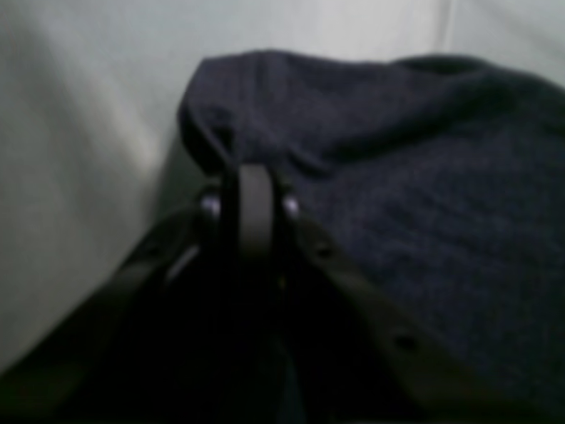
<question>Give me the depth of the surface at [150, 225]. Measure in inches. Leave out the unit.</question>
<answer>5.6</answer>
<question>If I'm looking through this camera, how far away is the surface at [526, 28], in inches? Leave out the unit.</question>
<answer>10.1</answer>
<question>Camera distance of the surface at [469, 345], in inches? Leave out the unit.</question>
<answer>5.6</answer>
